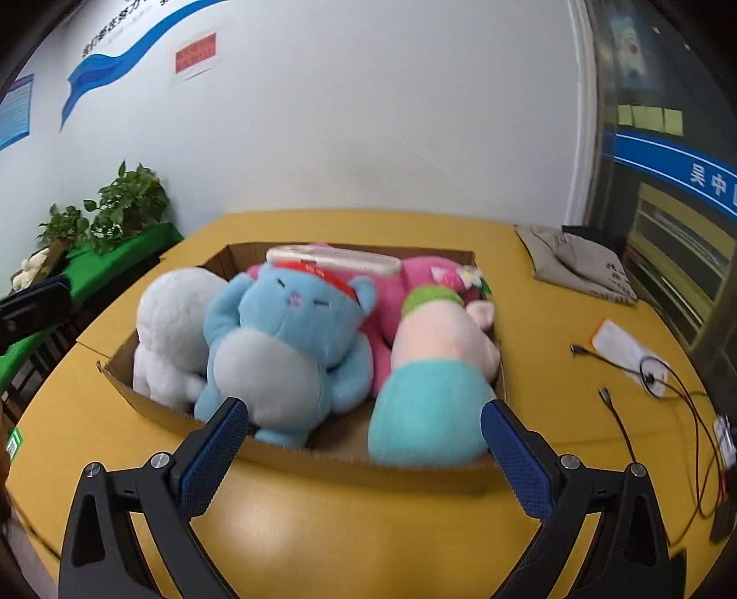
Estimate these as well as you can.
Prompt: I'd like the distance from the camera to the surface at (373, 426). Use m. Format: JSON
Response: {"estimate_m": 0.211}

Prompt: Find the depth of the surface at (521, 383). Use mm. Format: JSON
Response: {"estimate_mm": 320}

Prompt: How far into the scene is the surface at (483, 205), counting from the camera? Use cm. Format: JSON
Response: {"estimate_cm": 81.8}

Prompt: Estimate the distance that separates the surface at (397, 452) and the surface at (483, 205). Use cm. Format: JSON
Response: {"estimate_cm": 86.5}

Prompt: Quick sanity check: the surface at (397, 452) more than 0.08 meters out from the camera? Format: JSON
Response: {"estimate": true}

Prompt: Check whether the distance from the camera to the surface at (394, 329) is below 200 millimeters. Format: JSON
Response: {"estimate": false}

